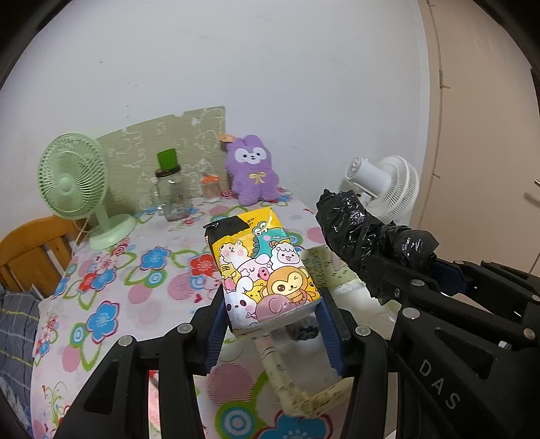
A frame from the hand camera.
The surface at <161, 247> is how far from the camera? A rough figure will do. about 42 centimetres
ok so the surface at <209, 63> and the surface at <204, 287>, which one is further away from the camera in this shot the surface at <209, 63>
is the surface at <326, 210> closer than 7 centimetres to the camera no
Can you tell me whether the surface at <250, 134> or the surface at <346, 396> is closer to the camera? the surface at <346, 396>
